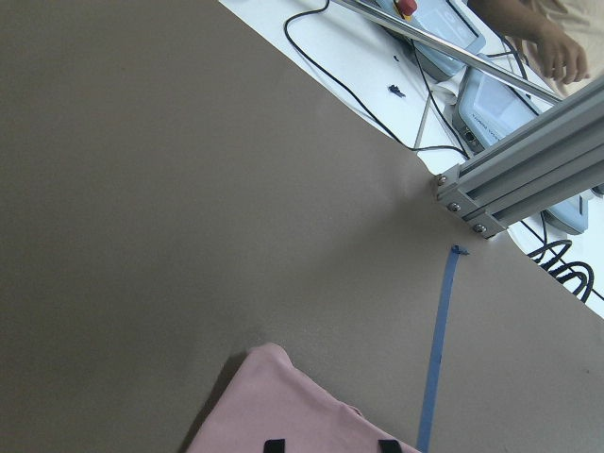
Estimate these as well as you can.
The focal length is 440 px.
est. distance pixel column 317, row 218 to pixel column 466, row 371 (centimetres):
15.7
est. distance pixel column 582, row 120 to pixel column 578, row 123 (centimetres):
0.3
est. distance pixel column 170, row 94 to pixel column 480, row 239 (centimetres):
28.6
